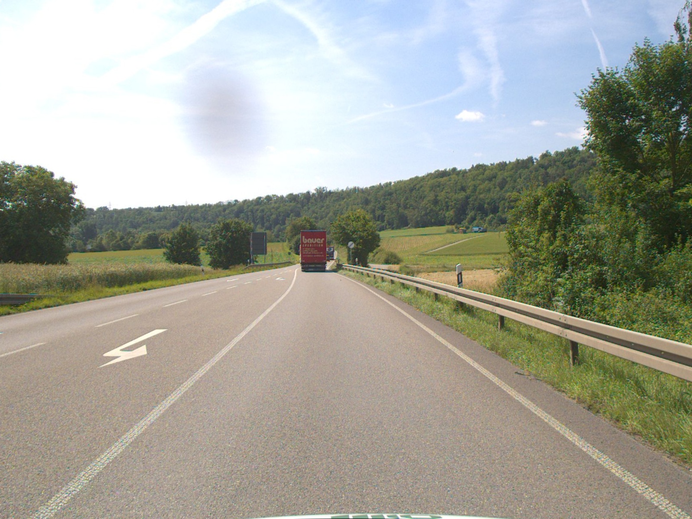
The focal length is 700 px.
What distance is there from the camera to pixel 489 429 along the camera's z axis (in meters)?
6.33

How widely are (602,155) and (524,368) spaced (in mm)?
18794

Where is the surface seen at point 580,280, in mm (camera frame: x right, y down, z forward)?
(6692, 567, 19896)

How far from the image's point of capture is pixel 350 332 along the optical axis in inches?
559

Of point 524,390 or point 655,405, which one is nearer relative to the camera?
point 655,405

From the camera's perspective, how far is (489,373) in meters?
9.25

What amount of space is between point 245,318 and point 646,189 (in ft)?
50.6

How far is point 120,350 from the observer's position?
11313 millimetres

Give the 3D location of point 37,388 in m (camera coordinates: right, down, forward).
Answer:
(-3.59, 1.44, 8.16)

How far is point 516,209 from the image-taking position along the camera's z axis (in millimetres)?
24846

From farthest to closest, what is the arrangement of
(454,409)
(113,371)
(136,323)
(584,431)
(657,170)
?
(657,170) > (136,323) > (113,371) > (454,409) > (584,431)

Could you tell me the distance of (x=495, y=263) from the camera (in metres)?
25.8

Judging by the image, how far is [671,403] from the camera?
21.6ft

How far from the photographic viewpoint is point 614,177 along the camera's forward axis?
25.1 m

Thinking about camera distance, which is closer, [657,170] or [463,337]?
[463,337]

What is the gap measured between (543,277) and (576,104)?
8307 mm

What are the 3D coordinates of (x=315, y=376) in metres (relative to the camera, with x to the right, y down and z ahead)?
(-0.40, 1.45, 9.08)

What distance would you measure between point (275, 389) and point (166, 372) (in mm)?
1844

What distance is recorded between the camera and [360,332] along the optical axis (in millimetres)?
14181

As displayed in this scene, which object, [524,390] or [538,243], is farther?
[538,243]

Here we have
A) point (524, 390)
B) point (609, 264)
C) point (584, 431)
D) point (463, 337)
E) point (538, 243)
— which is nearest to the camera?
point (584, 431)

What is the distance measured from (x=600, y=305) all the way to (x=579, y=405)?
39.2 feet

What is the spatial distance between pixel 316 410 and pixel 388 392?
1.25m
